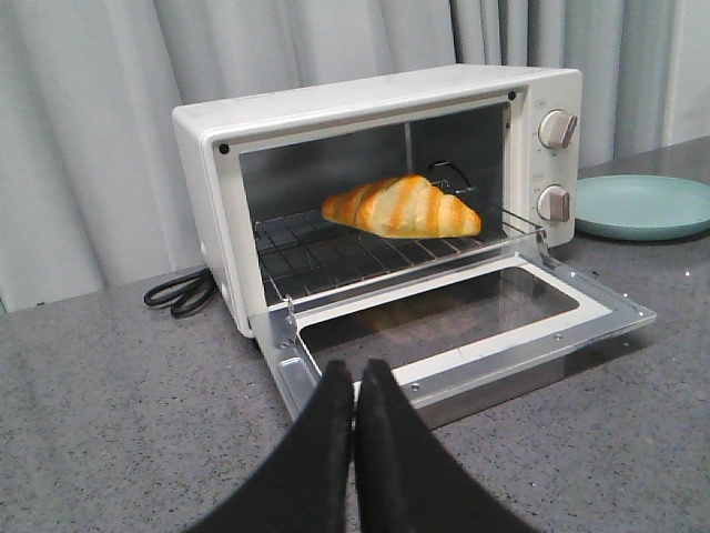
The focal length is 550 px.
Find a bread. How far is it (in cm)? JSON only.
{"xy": [393, 208], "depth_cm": 48.1}
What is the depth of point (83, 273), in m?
0.646
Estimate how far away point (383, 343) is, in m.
0.479
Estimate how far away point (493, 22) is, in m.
0.786
